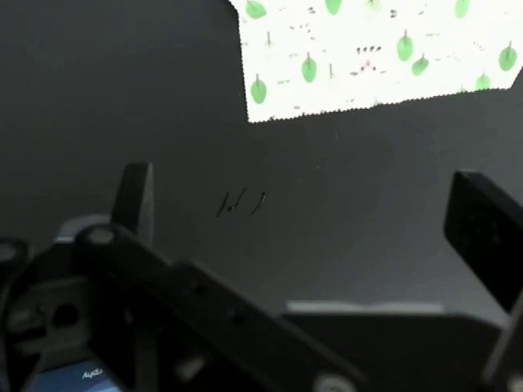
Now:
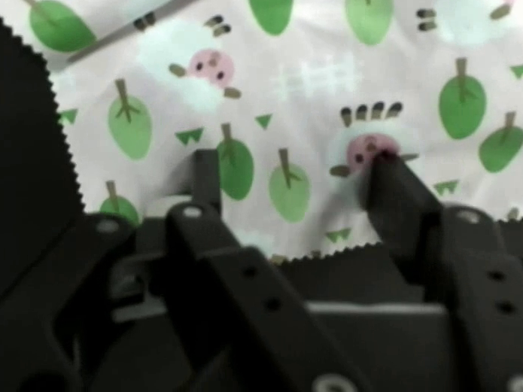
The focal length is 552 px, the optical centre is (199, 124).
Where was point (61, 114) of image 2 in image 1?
[240, 43]
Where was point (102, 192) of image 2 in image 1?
[252, 78]
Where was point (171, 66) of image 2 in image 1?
[289, 25]
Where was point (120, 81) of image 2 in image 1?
[267, 30]
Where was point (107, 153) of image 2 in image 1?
[257, 61]
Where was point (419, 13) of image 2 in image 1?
[391, 10]
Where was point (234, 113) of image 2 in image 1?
[312, 46]
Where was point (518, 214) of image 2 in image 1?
[425, 96]
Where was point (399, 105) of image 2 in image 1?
[380, 46]
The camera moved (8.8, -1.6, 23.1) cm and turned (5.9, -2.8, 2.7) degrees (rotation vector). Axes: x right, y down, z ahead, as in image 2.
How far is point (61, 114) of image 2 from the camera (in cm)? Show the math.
Match in image 1: (240, 43)
Lens distortion: small
Corrected for the turn = (240, 43) rotated by (-5.9, 2.8, -2.7) degrees = (264, 98)
Shift in x = 264 - 61 = 203 px
Pixels from centre = 264 - 199 = 65 px
Depth = (focal length · move right - pixels from centre · move ahead) / shift = (552 · 8.8 - 65 · 23.1) / 203 = (4857.6 - 1501.5) / 203 = 3356.1 / 203 = 16.5 cm
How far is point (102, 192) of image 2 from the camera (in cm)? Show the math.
Match in image 1: (252, 78)
Lens distortion: small
Corrected for the turn = (252, 78) rotated by (-5.9, 2.8, -2.7) degrees = (278, 132)
Shift in x = 278 - 102 = 176 px
Pixels from centre = 278 - 199 = 79 px
Depth = (focal length · move right - pixels from centre · move ahead) / shift = (552 · 8.8 - 79 · 23.1) / 176 = (4857.6 - 1824.9) / 176 = 3032.7 / 176 = 17.2 cm
